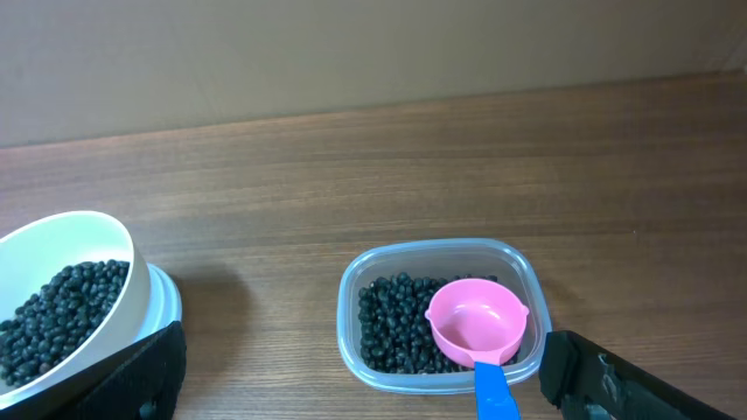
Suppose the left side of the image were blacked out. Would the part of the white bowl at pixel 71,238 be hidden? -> Yes.
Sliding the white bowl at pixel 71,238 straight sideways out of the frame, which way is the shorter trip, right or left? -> Left.
